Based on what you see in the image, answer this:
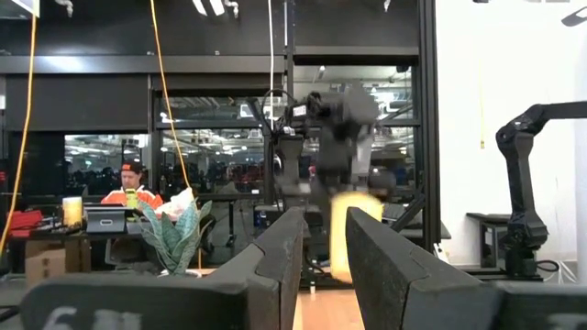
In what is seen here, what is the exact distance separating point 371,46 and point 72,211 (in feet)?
10.422

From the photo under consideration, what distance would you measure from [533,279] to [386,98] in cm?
295.3

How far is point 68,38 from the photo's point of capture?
3201mm

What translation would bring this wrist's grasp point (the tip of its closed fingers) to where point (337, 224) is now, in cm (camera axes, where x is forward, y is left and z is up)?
(33.9, -5.1, -6.5)

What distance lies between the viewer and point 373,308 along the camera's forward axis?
77 mm

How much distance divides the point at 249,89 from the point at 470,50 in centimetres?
230.1

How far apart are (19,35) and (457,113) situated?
4.597 meters

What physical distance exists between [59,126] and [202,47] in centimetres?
177.0

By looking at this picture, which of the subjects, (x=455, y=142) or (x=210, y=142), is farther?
(x=210, y=142)

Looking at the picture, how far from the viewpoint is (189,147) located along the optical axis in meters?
3.476

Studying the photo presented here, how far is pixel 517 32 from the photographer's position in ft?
9.298

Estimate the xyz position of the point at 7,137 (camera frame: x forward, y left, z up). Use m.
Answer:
(3.083, 3.024, 0.327)

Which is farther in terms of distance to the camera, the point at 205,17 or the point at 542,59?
the point at 205,17

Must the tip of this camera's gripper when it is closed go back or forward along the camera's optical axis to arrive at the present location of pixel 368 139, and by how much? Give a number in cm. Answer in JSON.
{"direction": "forward", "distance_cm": 35.1}

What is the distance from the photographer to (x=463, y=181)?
2899 millimetres

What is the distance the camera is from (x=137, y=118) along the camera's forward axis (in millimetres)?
3230

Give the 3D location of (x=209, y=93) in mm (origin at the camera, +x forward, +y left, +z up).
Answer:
(3461, 1012, 878)

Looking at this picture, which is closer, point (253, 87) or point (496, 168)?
point (496, 168)

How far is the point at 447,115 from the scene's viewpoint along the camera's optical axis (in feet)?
9.552

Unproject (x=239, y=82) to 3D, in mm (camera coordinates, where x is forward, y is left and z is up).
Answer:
(3323, 632, 965)

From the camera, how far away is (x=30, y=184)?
3.185m

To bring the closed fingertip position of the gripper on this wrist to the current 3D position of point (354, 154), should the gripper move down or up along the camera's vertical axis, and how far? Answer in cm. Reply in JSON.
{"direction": "up", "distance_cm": 4.0}

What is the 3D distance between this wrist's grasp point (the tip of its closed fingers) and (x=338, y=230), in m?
0.350

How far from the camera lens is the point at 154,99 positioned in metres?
3.317

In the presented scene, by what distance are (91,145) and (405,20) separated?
3827mm
